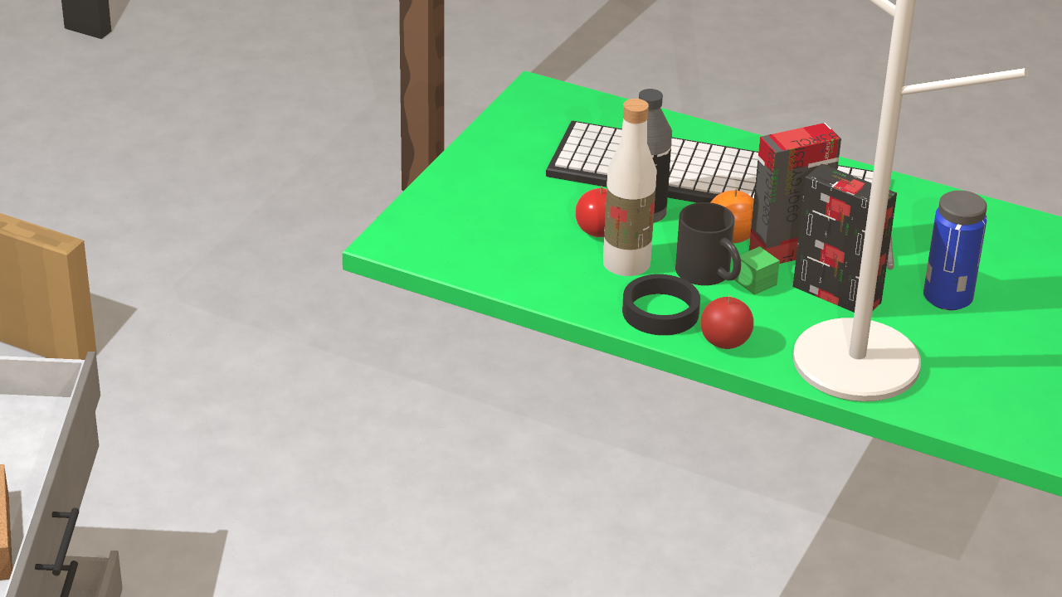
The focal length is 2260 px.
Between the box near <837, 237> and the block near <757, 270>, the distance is 0.11 m.
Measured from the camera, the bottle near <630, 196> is 2.75 m away.
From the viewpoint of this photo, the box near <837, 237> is 2.73 m away.
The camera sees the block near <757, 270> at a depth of 2.78 m.
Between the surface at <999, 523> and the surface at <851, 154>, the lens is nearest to the surface at <999, 523>.
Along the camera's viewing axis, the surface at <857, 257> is 2.73 m out.
